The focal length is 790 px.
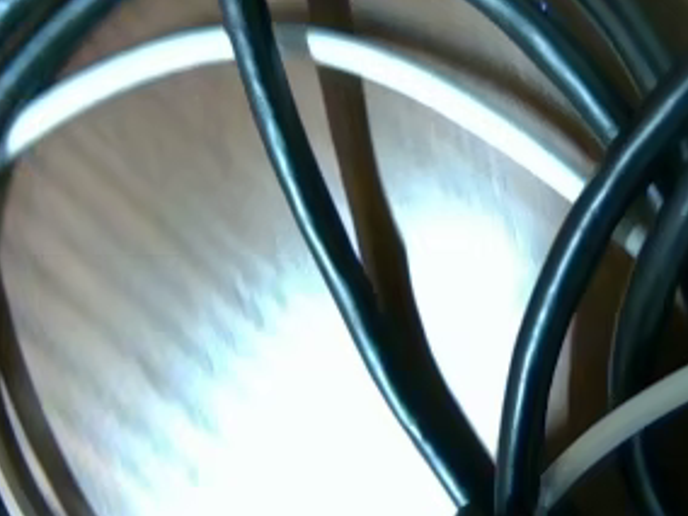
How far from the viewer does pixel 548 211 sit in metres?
0.09

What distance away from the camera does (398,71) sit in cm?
8.7

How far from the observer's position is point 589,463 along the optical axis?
3.25 inches

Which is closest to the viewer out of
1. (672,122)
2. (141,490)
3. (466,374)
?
(672,122)

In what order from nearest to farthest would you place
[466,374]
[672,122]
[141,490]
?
[672,122], [466,374], [141,490]

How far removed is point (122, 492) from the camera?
0.391 feet

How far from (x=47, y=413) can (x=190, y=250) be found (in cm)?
3.6

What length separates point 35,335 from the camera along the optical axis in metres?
0.12

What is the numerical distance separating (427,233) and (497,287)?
0.01m

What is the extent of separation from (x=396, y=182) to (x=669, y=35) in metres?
0.03

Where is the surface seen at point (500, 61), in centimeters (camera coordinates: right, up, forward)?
(1.7, 2.1, 8.4)

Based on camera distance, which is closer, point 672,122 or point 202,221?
point 672,122

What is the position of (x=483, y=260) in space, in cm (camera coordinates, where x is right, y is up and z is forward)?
(1.6, 0.0, 9.0)

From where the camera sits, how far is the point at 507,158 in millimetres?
86

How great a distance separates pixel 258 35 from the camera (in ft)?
0.29

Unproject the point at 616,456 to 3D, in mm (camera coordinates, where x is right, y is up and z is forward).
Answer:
(32, -24, 89)

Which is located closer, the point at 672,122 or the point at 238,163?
the point at 672,122

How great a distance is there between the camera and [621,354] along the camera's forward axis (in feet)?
0.26

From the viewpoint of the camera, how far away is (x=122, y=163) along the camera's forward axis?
0.10 m

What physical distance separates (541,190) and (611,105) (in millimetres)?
13

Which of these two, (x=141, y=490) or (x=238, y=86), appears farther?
(x=141, y=490)

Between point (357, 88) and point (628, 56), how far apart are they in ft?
0.10

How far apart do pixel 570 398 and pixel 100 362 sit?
0.210 feet
